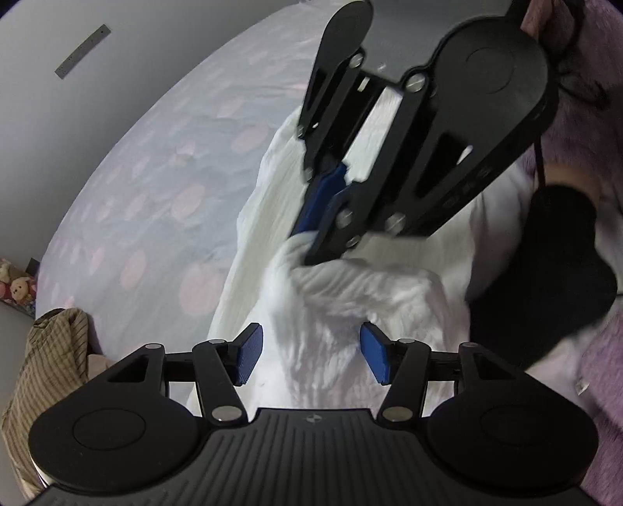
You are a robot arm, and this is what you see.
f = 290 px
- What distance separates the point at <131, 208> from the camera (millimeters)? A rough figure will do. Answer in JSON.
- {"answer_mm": 517}
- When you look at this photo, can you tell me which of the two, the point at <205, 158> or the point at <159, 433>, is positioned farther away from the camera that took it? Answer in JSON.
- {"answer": "point at <205, 158>"}
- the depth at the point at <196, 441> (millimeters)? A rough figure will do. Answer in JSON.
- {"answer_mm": 49}
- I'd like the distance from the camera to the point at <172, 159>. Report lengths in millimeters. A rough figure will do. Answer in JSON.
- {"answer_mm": 533}
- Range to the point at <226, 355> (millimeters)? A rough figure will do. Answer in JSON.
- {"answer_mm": 102}
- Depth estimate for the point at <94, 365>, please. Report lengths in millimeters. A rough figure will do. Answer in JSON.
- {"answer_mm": 317}
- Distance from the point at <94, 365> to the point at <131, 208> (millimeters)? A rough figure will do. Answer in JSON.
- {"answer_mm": 336}
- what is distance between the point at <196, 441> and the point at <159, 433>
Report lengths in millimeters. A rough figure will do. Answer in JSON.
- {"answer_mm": 9}
